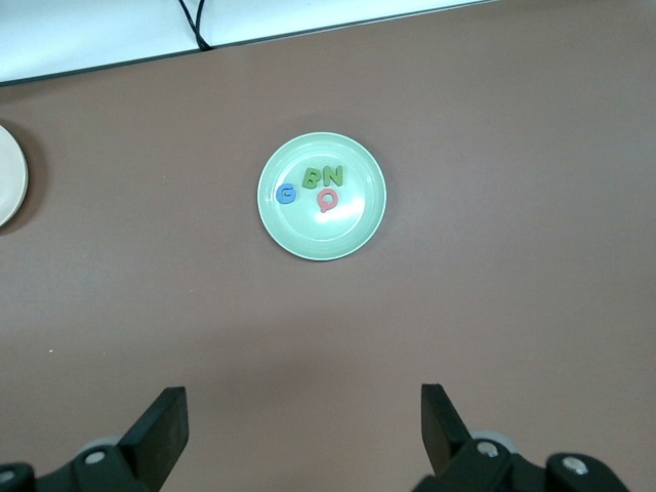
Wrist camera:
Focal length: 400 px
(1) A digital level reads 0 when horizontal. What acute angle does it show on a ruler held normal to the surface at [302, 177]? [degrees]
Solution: 89°
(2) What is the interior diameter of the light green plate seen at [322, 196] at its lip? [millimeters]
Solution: 183 mm
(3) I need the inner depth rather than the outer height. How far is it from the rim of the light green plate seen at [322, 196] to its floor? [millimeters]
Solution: 14 mm
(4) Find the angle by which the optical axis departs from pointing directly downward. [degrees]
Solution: 3°
